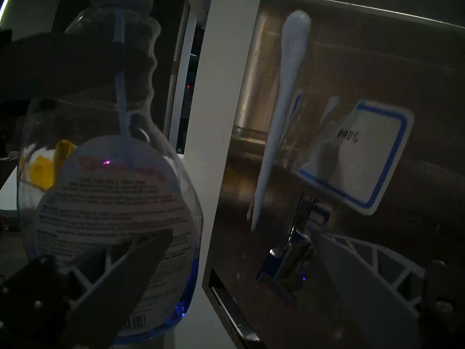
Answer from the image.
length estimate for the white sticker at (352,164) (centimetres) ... 5.9
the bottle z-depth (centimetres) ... 9.1
